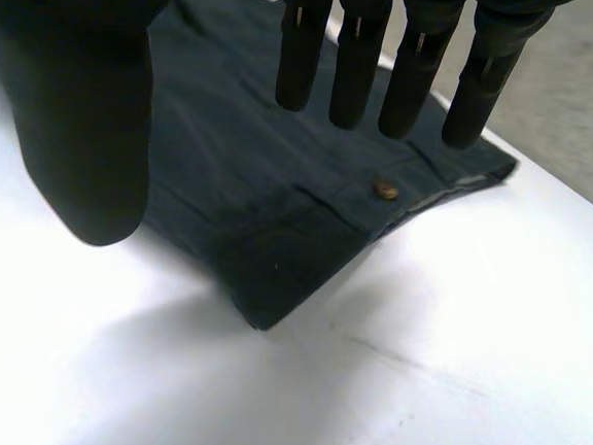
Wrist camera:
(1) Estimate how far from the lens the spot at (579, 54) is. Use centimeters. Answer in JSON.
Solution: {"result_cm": 52.2}
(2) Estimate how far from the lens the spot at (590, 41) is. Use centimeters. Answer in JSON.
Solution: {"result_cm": 51.3}
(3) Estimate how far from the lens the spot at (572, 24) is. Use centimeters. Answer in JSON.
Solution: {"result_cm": 51.8}
